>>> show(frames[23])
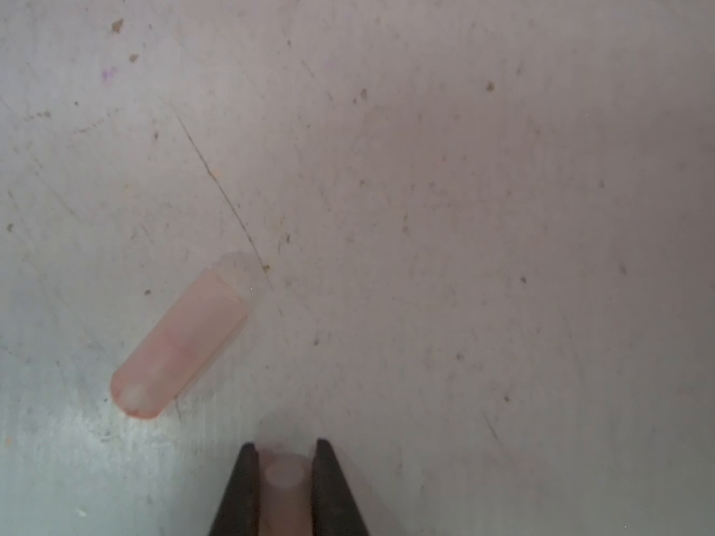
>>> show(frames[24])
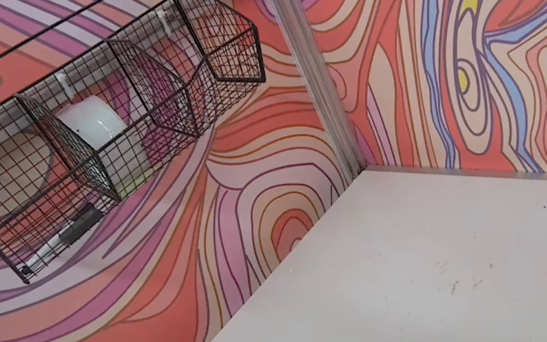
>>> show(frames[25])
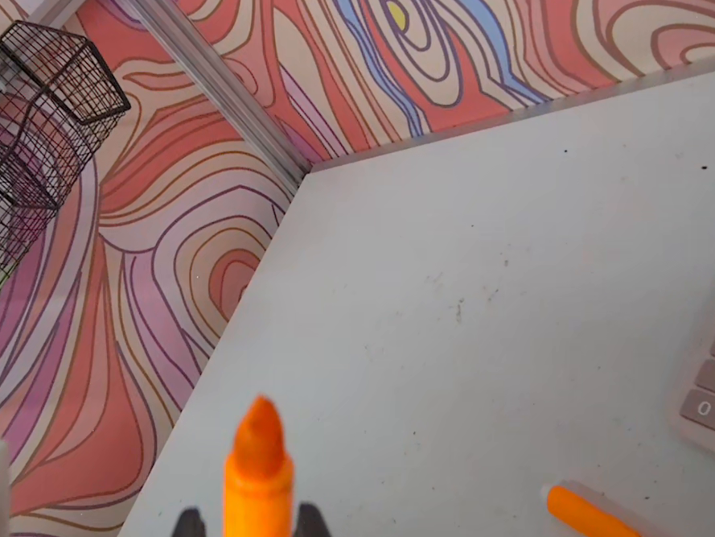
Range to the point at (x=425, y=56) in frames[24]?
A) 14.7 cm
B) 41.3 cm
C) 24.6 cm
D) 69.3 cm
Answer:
D)
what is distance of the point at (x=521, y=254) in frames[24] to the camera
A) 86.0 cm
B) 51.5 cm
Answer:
B)
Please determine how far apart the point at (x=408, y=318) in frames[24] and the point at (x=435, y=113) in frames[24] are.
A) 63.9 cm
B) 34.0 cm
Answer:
B)
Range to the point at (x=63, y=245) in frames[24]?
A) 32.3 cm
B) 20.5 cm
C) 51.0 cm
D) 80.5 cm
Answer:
C)
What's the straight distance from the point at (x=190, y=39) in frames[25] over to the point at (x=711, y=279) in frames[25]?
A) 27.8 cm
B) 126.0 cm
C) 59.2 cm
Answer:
C)
